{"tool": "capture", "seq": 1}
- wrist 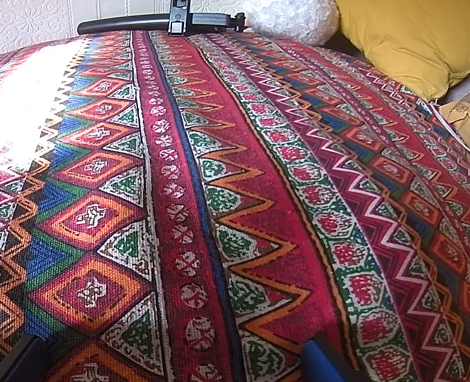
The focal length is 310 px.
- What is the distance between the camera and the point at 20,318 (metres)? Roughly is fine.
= 0.11
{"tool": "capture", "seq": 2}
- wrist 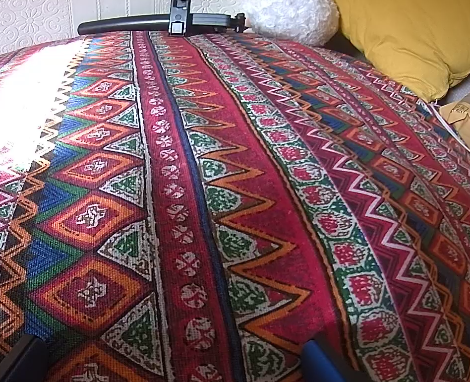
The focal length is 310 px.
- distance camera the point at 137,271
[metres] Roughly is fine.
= 0.14
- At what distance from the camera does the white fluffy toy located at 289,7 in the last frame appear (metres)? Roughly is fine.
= 0.67
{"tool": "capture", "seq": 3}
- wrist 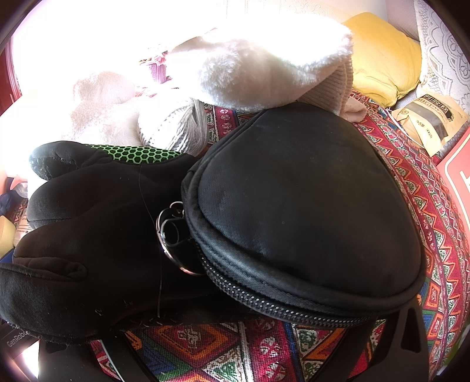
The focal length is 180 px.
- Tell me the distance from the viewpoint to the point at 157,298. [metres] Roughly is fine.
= 0.07
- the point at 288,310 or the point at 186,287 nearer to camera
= point at 288,310
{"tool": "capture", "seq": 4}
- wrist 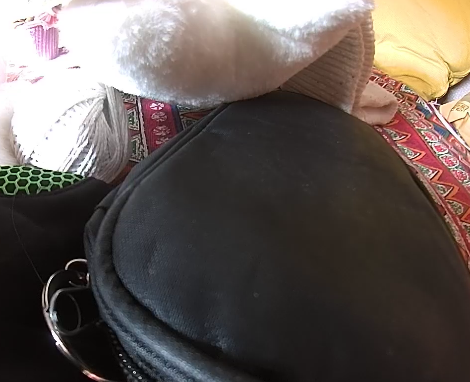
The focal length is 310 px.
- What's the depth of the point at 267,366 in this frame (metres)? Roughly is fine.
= 0.06
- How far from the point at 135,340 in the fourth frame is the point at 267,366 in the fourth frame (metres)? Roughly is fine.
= 0.03
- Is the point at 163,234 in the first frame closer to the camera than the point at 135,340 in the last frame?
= No
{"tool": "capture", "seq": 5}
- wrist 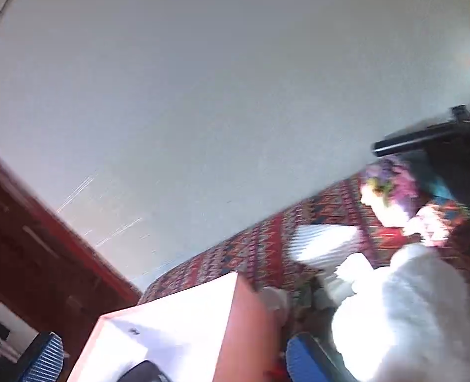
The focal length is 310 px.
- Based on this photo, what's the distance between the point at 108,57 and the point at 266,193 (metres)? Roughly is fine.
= 0.48
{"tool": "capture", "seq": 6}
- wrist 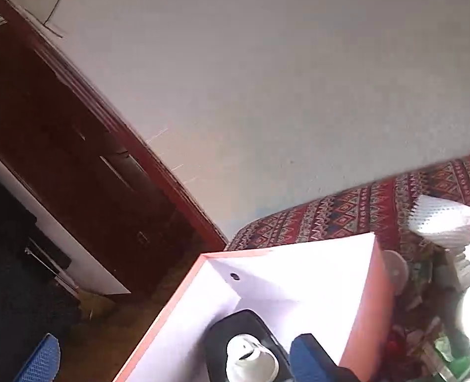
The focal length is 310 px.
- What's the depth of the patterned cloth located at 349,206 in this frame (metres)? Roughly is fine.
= 0.62
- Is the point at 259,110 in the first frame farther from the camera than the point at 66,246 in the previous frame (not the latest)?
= No
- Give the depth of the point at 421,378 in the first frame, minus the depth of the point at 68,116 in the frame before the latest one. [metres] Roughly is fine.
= -0.54
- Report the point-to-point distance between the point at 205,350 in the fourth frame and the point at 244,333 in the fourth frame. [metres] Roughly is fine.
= 0.01
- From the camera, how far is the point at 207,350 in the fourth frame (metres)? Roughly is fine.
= 0.06
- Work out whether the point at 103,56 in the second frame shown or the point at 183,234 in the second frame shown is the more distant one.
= point at 103,56 in the second frame shown
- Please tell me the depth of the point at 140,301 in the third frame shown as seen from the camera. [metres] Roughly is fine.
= 0.07
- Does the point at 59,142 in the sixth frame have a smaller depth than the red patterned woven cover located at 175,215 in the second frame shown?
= No
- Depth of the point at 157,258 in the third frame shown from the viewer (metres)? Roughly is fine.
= 0.07
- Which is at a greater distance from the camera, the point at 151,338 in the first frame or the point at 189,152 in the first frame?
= point at 189,152 in the first frame
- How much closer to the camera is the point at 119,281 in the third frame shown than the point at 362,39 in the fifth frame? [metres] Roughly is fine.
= 0.47
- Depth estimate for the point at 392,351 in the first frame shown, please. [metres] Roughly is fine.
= 0.13
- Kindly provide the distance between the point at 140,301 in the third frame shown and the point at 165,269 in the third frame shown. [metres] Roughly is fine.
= 0.02
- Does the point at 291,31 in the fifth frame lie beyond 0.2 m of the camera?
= Yes
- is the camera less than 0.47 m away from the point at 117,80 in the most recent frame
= No
